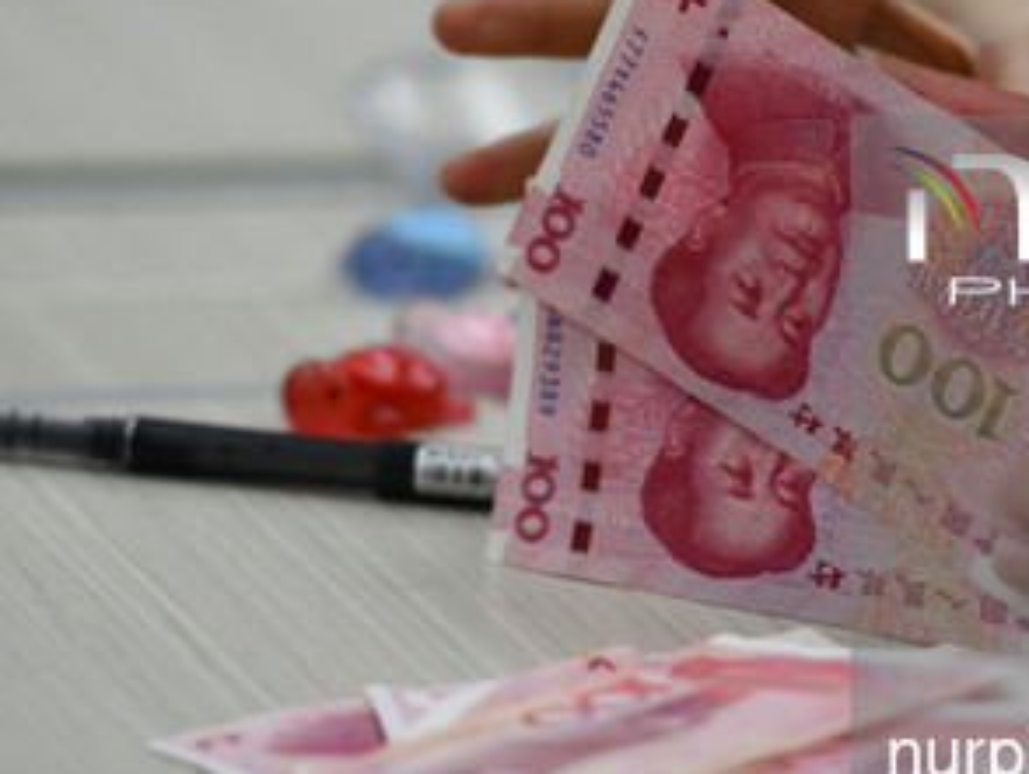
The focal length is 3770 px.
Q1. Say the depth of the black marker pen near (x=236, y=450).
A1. Depth: 65.8 centimetres.

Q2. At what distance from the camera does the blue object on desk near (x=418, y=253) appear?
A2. Roughly 77.0 centimetres from the viewpoint.

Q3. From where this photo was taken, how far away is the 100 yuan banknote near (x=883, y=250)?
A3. About 62.0 centimetres.

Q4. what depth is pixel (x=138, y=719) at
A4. 56.5 centimetres, roughly.

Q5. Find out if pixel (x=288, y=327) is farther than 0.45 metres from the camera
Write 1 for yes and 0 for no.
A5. 1

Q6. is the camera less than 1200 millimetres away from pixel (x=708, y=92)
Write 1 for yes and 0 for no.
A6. 1

